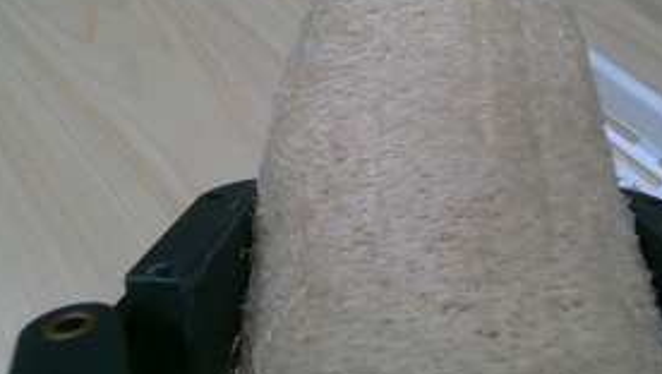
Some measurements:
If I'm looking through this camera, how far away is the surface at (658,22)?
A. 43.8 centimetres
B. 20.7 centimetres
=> B. 20.7 centimetres
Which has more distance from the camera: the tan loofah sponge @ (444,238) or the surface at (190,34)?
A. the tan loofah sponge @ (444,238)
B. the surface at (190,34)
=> B. the surface at (190,34)
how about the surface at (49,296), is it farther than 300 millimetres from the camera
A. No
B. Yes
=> A. No
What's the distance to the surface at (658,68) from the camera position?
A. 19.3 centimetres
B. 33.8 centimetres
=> A. 19.3 centimetres
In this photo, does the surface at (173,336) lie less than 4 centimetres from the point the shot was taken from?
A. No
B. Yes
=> A. No
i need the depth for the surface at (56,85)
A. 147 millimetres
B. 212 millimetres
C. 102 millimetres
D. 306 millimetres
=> B. 212 millimetres
